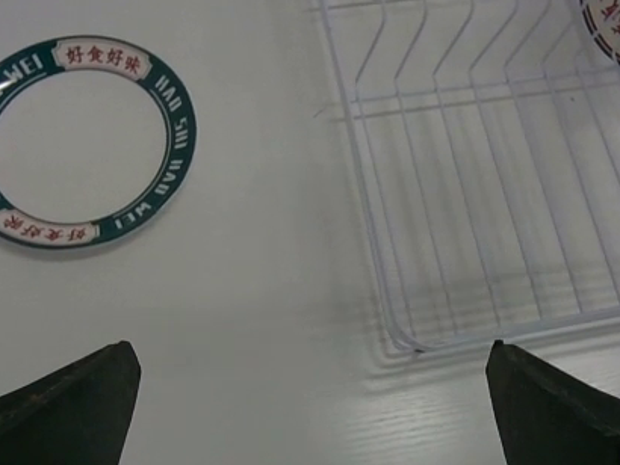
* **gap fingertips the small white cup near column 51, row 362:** not found
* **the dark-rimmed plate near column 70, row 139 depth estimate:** 44.5 cm
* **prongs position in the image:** column 461, row 15
